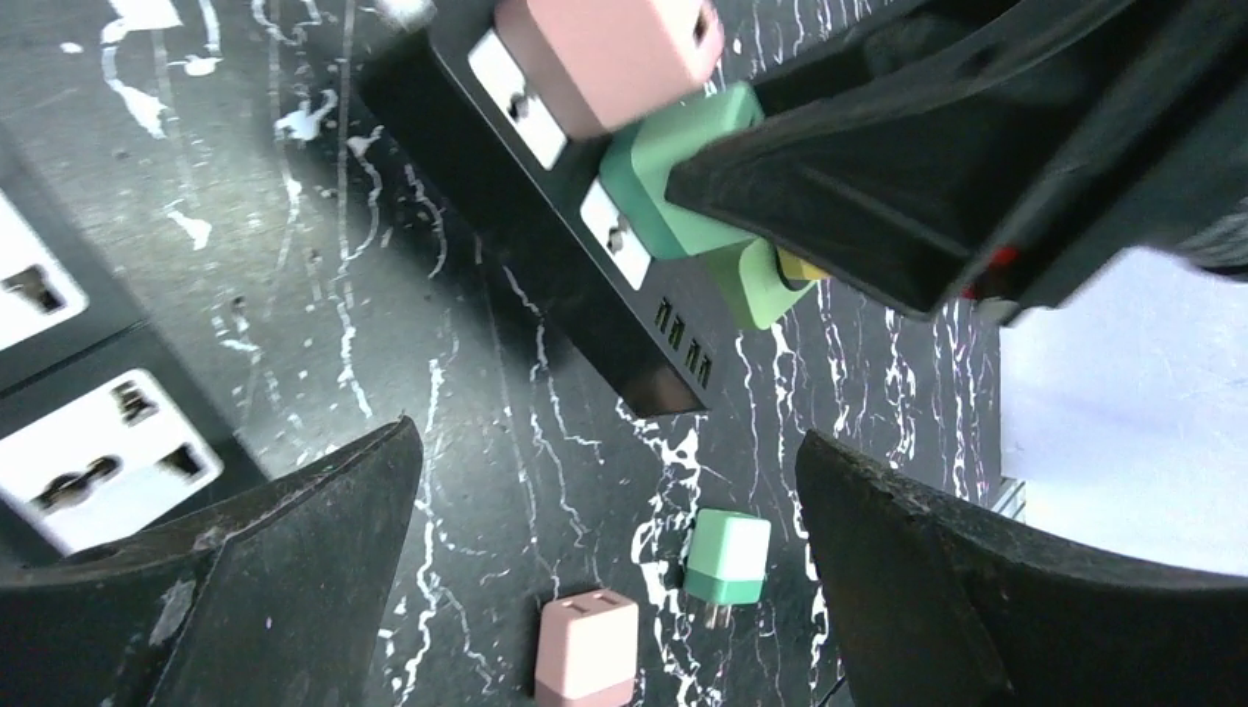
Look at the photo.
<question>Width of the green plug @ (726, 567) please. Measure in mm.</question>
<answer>About 42 millimeters</answer>
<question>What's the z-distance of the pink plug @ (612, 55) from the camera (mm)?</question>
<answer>About 156 millimeters</answer>
